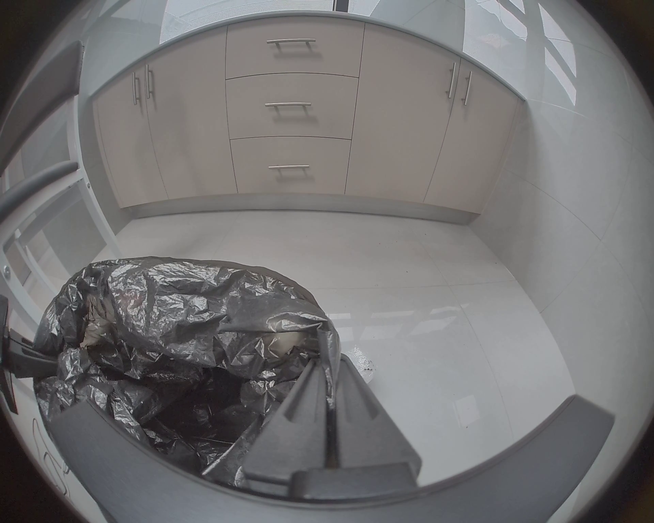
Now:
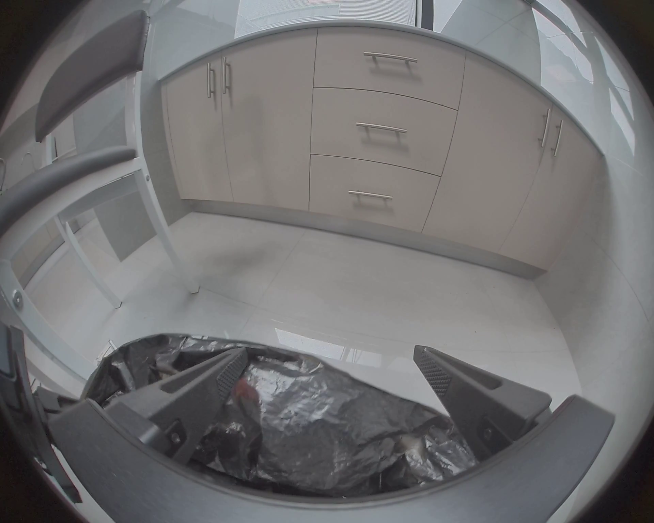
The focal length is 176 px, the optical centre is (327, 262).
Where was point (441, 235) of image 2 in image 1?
[364, 193]
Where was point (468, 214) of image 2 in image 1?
[385, 170]
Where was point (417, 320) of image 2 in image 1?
[346, 269]
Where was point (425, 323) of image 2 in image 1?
[355, 271]
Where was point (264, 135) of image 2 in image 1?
[187, 130]
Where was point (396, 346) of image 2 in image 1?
[326, 293]
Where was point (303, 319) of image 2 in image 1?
hidden
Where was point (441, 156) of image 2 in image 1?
[348, 121]
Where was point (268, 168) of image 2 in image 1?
[194, 159]
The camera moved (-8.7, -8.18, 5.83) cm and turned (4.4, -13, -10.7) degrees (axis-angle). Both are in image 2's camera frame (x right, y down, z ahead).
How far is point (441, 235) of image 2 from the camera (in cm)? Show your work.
In image 1: (364, 193)
Lens distortion: too large to triangulate
Depth ≈ 61.0 cm
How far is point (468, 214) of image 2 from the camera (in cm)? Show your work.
In image 1: (385, 170)
Lens distortion: too large to triangulate
Depth ≈ 53.0 cm
